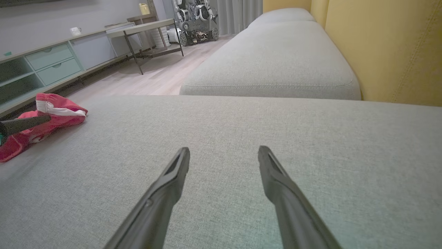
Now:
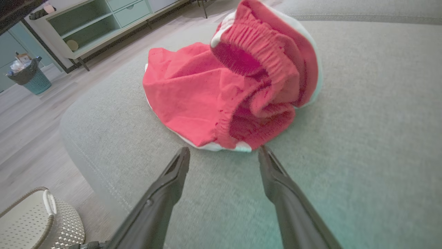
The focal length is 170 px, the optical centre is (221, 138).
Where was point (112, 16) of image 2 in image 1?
[33, 75]
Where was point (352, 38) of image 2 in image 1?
[216, 124]
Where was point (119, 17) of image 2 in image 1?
[43, 75]
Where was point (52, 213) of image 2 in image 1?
out of view
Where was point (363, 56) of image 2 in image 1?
[216, 148]
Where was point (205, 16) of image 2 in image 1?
[141, 73]
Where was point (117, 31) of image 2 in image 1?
[41, 89]
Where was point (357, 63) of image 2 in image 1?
[208, 159]
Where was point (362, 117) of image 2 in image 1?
[192, 237]
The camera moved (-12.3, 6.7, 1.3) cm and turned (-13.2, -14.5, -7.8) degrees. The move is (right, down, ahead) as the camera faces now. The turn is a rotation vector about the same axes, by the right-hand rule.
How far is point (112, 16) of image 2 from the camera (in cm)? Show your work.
In image 1: (33, 75)
Lens distortion: too large to triangulate
Depth ≈ 166.2 cm
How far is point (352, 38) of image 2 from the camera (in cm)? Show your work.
In image 1: (216, 124)
Lens distortion: too large to triangulate
Depth ≈ 23.8 cm
